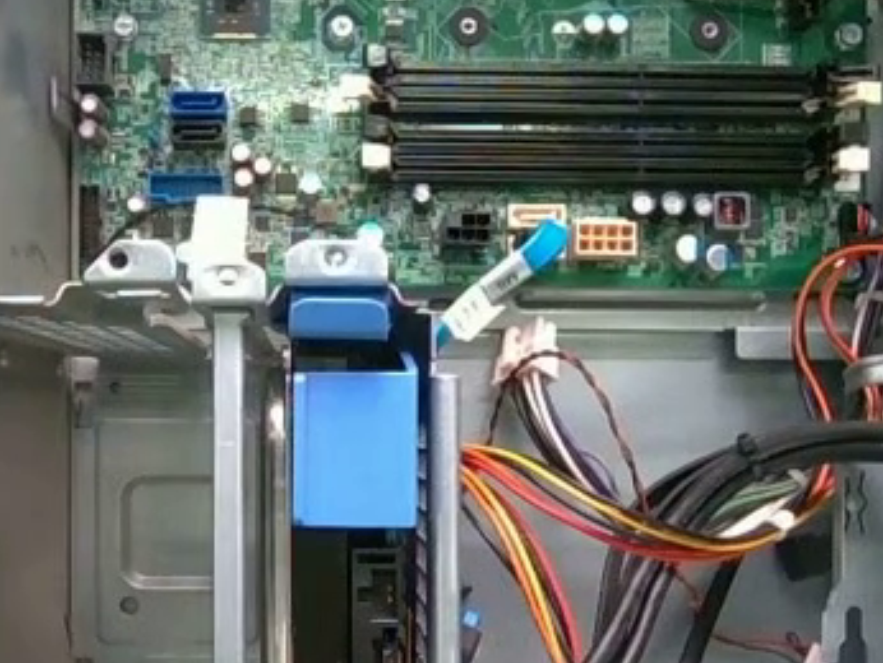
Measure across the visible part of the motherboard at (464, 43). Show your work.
Real size ≈ 24.1 cm
Edge pixels: (75, 43), (863, 43)
Apparent size = 863 − 75 = 788 px
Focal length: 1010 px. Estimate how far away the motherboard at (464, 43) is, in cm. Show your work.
Depth = focal length × real size ÷ apparent size = 1010 × 24.1 ÷ 788 = 30.9 cm
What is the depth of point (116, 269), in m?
0.168
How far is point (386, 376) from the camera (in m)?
0.169
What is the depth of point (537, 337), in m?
0.311
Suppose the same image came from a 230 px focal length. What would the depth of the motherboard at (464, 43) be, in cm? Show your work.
Depth = focal length × real size ÷ apparent size = 230 × 24.1 ÷ 788 = 7.0 cm
